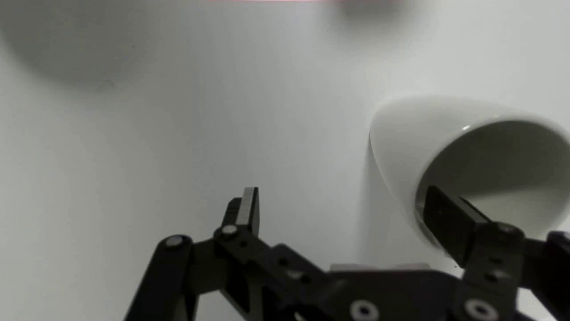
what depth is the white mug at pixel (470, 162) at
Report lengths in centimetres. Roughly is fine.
about 19 centimetres
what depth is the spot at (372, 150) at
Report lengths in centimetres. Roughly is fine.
about 23 centimetres
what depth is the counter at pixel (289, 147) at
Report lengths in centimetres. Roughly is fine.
about 23 centimetres
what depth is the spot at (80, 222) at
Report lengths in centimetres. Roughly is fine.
about 25 centimetres
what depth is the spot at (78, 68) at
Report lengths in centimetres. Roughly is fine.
about 21 centimetres
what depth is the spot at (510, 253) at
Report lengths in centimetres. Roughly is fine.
about 10 centimetres
